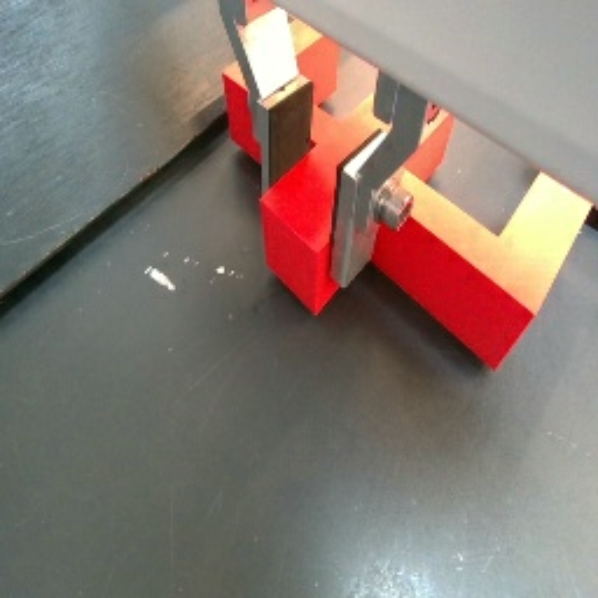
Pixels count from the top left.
What is the depth value of the surface at x=129, y=59?
The camera is 18.1 cm from the surface at x=129, y=59.
Which would the camera see as farther away: the surface at x=38, y=24 or the surface at x=145, y=564?
The surface at x=38, y=24 is the farther one.
Which sits in front relative to the camera, the surface at x=276, y=267 or the surface at x=216, y=526?
The surface at x=216, y=526, I think.
